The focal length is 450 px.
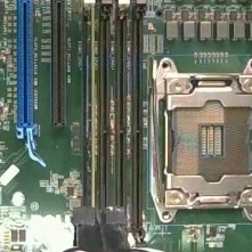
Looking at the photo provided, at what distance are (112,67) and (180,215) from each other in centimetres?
10.3

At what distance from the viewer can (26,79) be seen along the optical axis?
0.264 meters

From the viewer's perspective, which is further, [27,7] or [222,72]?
[222,72]

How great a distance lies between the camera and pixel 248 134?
0.295 m

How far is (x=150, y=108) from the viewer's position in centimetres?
28.5

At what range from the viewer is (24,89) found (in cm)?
26.5

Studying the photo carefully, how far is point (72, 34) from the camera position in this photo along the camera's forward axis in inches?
10.71

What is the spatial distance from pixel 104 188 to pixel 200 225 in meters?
0.066

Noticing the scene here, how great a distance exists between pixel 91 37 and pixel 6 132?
7.9cm

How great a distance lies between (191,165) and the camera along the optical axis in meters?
0.291

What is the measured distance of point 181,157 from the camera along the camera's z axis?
0.950ft

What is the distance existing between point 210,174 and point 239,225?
39 mm

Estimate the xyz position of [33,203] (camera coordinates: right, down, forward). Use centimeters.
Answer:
(-5.8, 4.8, 28.2)

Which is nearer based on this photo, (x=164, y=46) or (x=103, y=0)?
(x=103, y=0)

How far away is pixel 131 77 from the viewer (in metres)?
0.280

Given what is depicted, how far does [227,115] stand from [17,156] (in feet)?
0.437

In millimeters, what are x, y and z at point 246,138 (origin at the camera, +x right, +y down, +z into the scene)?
(75, 7, 295)

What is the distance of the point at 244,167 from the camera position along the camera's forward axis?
296 mm

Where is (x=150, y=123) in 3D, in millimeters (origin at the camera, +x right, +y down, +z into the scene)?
(14, -2, 286)

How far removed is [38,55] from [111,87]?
1.94 inches
